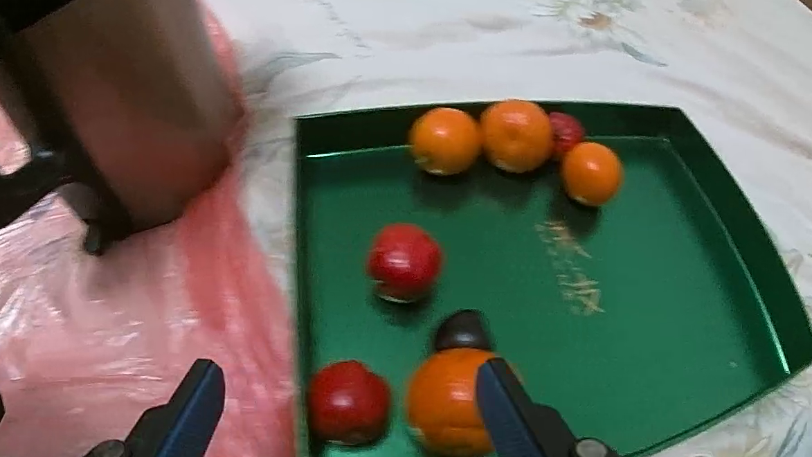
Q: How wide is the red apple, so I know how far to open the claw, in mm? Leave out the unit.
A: 34
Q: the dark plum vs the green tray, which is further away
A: green tray
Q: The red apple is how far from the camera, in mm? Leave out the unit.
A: 187
